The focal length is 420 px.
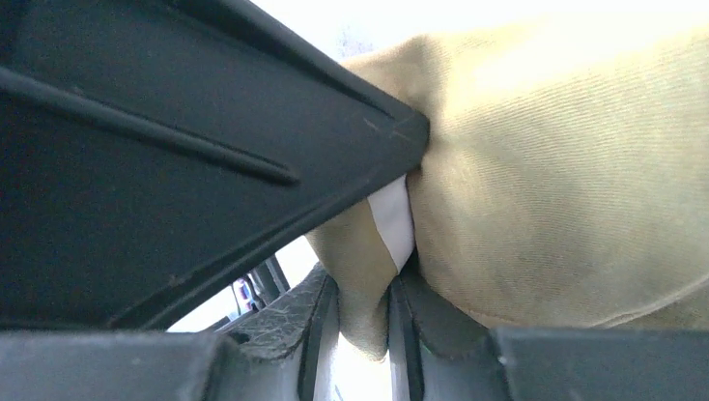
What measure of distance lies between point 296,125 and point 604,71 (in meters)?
0.053

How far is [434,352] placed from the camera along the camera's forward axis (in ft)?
0.200

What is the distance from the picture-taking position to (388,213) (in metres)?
0.103

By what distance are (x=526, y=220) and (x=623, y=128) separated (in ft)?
0.084

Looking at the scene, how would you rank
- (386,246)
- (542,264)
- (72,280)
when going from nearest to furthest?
(72,280) < (542,264) < (386,246)

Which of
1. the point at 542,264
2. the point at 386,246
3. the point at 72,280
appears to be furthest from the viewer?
the point at 386,246

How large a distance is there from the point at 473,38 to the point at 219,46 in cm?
4.8

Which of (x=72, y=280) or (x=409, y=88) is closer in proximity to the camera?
(x=72, y=280)

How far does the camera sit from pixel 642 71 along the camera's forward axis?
0.062 metres

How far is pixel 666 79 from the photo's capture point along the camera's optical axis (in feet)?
0.198

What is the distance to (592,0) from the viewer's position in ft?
0.215

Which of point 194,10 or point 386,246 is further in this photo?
point 386,246

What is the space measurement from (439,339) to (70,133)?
0.065 meters

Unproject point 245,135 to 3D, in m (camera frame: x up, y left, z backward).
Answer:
(0.011, 0.018, -0.072)

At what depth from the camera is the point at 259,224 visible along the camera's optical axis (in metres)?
0.076

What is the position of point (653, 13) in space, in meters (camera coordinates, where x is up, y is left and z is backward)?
(0.027, -0.043, -0.059)

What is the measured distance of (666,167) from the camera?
64mm

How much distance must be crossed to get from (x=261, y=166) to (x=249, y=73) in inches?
0.61

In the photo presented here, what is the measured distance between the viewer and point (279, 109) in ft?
0.247

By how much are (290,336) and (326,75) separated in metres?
0.048

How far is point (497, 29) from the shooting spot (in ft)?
0.255

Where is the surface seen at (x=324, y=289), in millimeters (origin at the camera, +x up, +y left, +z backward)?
(-23, 8, -109)

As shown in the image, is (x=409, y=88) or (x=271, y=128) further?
(x=409, y=88)
